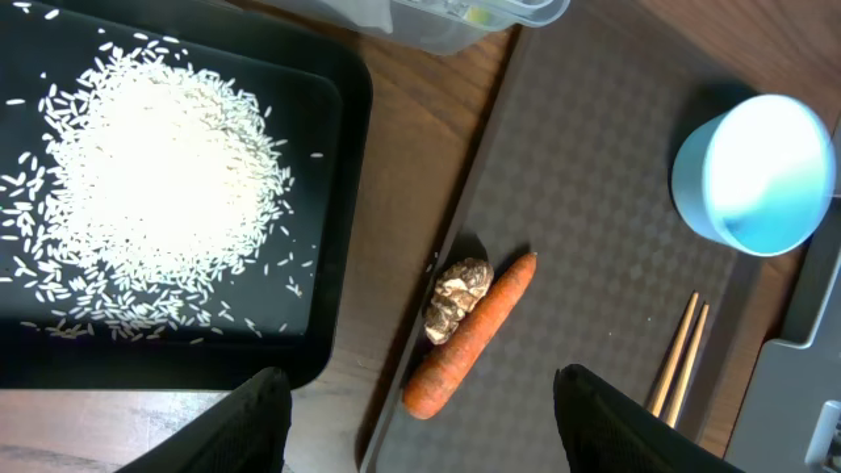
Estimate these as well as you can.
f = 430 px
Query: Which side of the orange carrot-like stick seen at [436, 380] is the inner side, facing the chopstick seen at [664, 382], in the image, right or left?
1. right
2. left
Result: 1
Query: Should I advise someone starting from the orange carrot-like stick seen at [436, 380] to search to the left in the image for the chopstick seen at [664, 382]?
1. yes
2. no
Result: 2
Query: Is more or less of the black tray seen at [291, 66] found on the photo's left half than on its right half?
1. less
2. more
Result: 2
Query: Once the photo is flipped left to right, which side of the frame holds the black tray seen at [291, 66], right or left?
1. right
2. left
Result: 1
